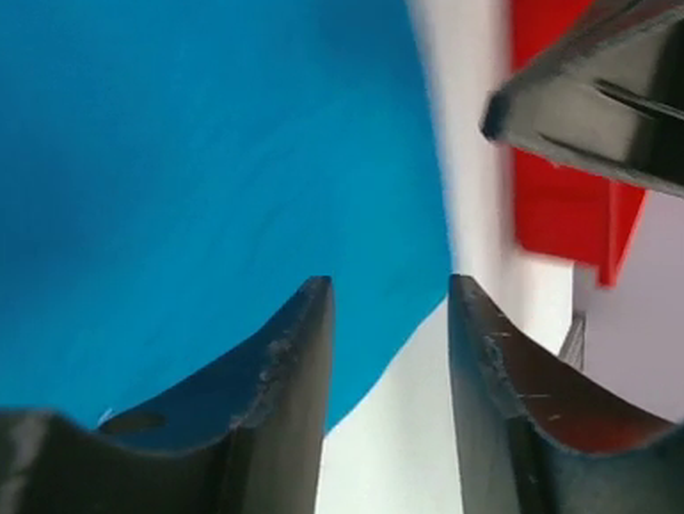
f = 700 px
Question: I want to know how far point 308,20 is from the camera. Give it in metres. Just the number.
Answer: 0.244

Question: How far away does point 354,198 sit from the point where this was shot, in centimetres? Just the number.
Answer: 28.8

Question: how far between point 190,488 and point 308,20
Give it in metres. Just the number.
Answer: 0.216

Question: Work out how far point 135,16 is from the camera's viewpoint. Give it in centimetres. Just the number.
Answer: 18.1

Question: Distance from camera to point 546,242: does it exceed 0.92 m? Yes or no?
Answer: no

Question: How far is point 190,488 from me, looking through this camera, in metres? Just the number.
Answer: 0.052

